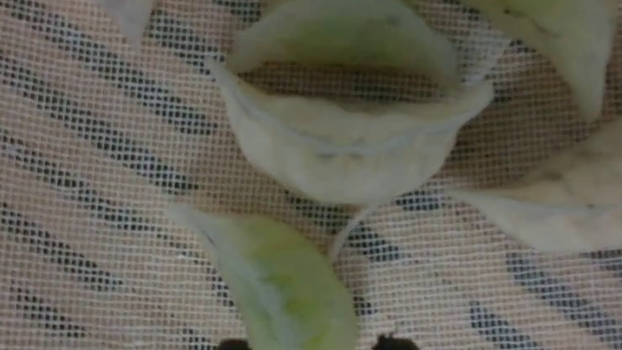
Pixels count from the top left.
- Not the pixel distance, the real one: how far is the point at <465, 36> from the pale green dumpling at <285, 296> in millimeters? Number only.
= 72
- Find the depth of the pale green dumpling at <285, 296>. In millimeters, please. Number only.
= 147
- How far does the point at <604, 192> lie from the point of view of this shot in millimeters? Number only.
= 156
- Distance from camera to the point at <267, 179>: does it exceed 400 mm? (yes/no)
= no
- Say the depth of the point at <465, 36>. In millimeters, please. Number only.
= 172
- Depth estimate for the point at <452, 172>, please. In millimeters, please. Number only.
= 176
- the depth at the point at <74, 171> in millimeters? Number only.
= 169
